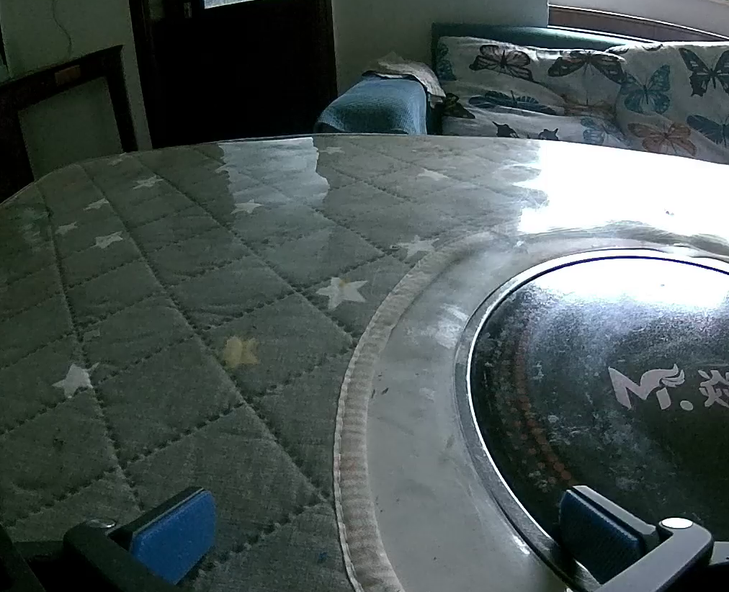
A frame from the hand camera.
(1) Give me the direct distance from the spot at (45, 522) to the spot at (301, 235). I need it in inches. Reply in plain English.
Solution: Just about 8.6 inches.
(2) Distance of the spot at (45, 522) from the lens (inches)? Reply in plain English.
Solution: Roughly 6.1 inches from the viewpoint.
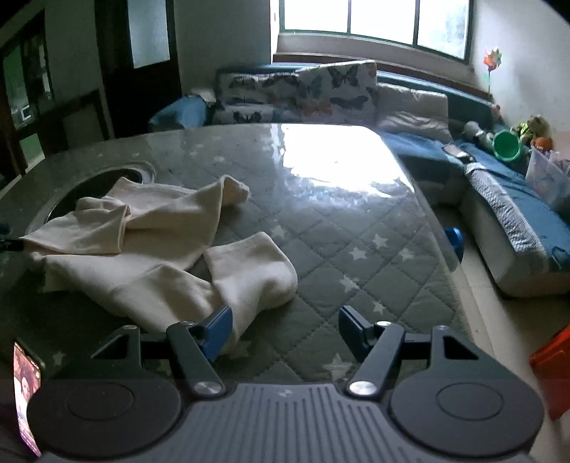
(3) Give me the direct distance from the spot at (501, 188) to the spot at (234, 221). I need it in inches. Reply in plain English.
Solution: Just about 58.0 inches.
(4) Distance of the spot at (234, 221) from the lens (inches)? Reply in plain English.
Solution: Roughly 14.0 inches from the viewpoint.
